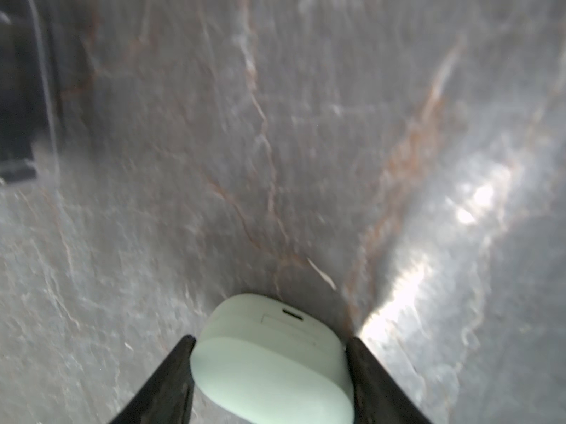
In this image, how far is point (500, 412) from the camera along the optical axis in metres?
0.10

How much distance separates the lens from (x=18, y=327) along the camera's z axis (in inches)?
6.25

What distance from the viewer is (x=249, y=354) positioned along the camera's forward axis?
7.5 centimetres

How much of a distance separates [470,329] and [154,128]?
0.419 ft

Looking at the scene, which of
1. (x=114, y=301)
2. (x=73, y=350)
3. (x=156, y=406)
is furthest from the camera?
(x=73, y=350)

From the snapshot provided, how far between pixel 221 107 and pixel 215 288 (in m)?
0.07

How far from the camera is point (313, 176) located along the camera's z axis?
0.248 ft

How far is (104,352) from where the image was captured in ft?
0.48

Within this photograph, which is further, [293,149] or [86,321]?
[86,321]

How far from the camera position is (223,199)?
0.09 m

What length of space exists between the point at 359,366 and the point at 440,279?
0.125ft

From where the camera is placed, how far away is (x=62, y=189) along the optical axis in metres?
0.10

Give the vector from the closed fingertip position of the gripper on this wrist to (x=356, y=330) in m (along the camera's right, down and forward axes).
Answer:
(0.035, -0.006, 0.003)

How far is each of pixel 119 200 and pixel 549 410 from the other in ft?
0.59

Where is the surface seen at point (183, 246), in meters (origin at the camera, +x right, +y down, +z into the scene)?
(-0.042, 0.014, 0.098)

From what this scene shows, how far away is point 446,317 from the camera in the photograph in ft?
0.28

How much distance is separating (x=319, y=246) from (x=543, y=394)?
0.10 m

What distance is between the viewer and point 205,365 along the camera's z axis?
3.13 inches

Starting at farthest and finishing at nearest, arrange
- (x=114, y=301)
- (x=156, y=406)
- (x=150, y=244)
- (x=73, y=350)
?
(x=73, y=350) > (x=114, y=301) > (x=150, y=244) > (x=156, y=406)

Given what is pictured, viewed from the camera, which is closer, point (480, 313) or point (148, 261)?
point (480, 313)

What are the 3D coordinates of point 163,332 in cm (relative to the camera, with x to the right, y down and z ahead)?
(-6.4, 6.0, 12.4)

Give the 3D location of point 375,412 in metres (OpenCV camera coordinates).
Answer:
(0.027, 0.056, 0.071)

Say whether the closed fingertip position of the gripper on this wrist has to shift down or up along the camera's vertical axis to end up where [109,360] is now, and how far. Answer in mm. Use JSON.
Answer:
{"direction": "down", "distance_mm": 40}

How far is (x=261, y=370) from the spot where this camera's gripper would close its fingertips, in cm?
1.8

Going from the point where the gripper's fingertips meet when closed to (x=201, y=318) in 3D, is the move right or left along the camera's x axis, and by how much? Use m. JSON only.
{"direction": "left", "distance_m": 0.034}

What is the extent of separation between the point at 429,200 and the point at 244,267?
0.222 ft

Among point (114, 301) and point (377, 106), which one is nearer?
point (377, 106)
